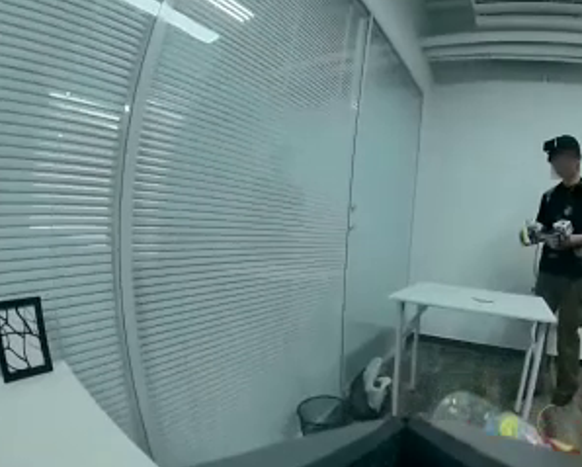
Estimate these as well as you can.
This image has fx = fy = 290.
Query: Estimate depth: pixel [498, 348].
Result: Roughly 2.06 m
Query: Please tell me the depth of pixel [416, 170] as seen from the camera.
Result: Roughly 2.44 m
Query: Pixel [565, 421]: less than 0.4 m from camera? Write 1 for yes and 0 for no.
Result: 0
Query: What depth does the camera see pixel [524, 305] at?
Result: Roughly 1.09 m
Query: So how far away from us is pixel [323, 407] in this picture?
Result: Roughly 1.26 m
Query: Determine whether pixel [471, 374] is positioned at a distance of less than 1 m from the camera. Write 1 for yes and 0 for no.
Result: 0
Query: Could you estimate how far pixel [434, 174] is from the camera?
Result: Roughly 2.40 m
